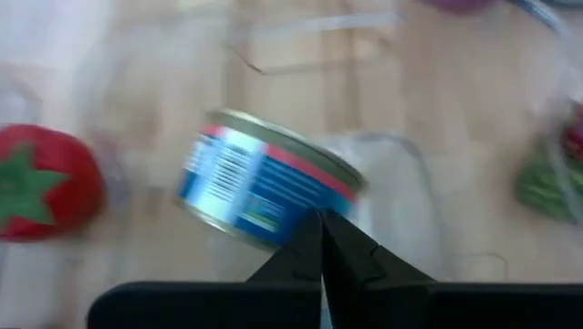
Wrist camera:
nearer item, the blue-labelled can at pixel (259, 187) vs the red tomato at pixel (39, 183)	The blue-labelled can.
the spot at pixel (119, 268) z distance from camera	7.2 inches.
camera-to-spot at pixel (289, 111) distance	8.4 inches.
